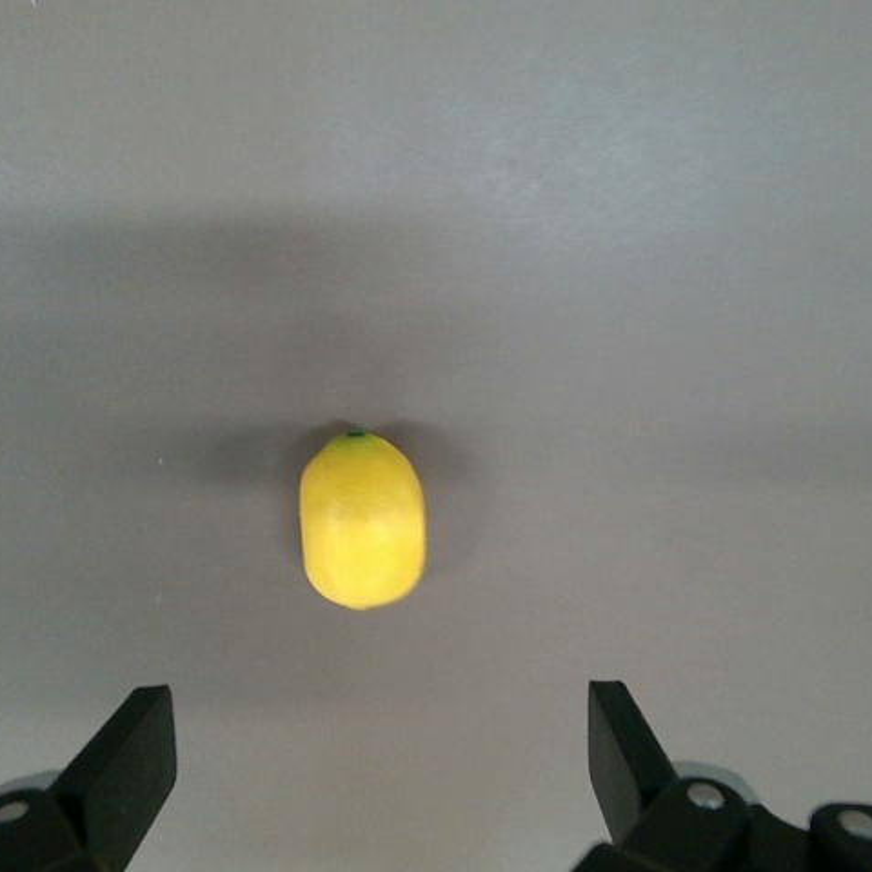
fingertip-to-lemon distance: 15.3 centimeters
